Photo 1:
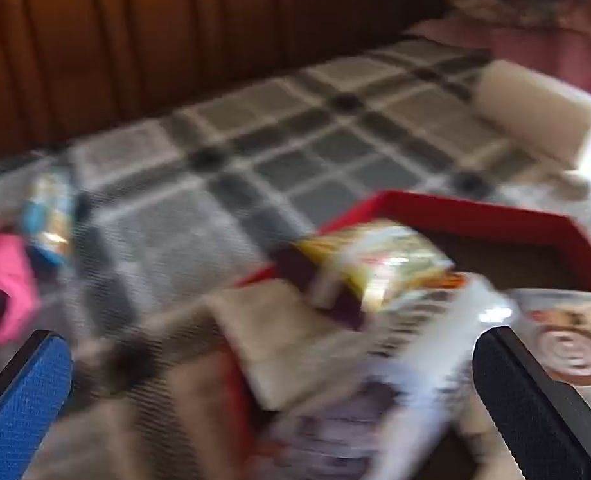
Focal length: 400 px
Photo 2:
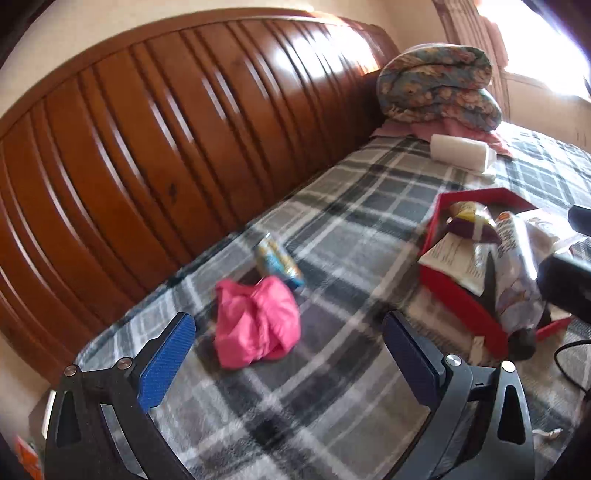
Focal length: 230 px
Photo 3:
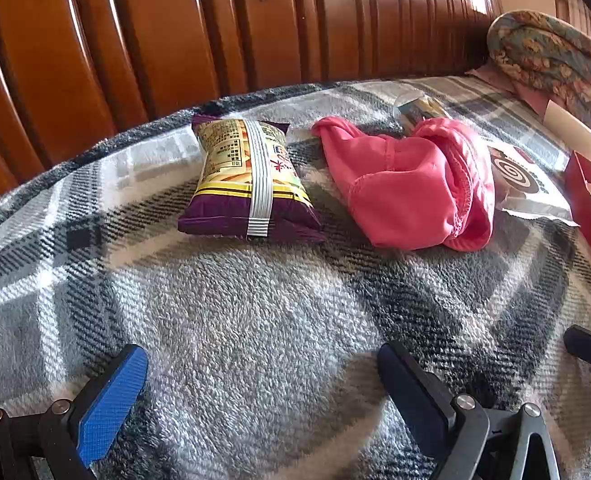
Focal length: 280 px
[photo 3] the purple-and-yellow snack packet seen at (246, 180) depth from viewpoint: 4.9 inches.
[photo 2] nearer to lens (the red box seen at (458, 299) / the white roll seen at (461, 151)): The red box.
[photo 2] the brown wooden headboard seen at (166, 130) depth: 12.5 inches.
